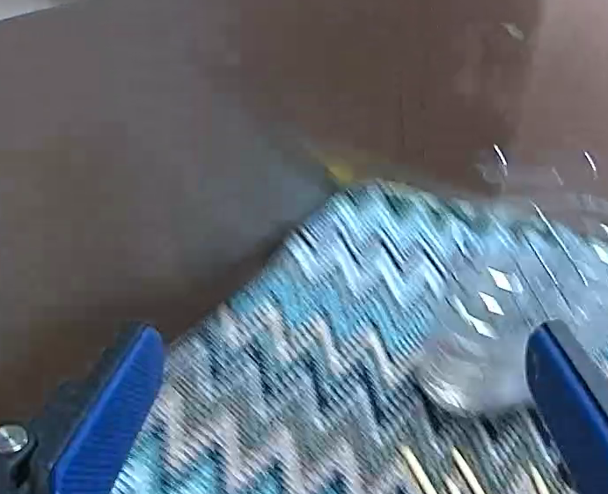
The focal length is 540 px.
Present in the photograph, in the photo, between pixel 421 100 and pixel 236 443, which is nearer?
pixel 236 443

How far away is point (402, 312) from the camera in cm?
45.3

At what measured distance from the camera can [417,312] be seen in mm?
455

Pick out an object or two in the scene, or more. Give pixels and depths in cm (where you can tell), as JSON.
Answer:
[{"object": "zigzag cloth", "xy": [318, 379], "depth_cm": 38.9}, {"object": "clear glass jar", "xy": [494, 327]}]

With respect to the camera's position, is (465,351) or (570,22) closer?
(465,351)

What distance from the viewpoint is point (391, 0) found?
19.84 inches

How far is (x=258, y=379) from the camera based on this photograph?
0.39m

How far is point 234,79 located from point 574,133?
979mm

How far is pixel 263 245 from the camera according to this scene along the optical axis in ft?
1.70

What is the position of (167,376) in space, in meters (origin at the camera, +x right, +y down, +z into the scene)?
(-0.098, 0.094, 0.372)

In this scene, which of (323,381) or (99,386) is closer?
(99,386)

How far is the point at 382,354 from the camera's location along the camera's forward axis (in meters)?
0.41

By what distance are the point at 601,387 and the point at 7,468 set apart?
0.353 feet

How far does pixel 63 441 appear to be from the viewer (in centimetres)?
8.4

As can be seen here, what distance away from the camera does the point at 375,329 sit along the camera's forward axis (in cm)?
43.4

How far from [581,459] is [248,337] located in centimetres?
34.2

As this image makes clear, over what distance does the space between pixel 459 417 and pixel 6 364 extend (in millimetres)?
313

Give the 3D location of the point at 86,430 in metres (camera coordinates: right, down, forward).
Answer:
(-0.039, 0.033, 0.088)
